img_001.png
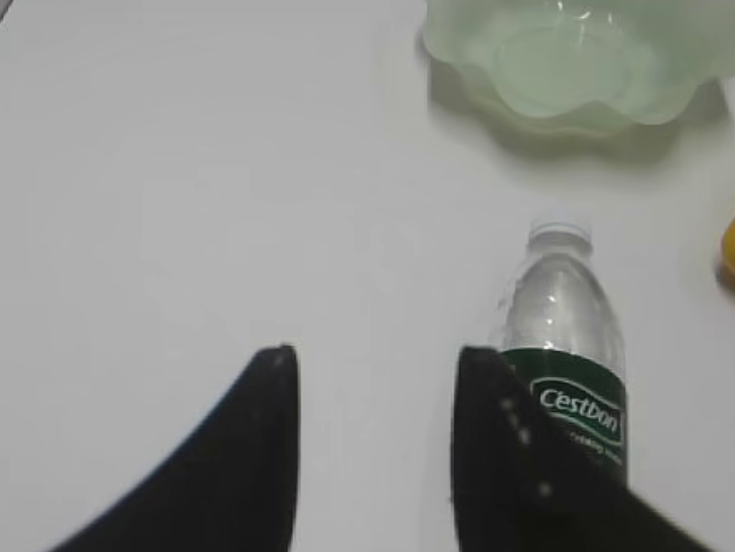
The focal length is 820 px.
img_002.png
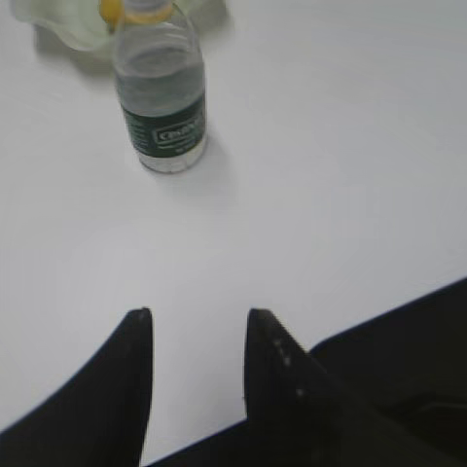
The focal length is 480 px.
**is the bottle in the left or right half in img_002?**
left

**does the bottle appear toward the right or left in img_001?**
right

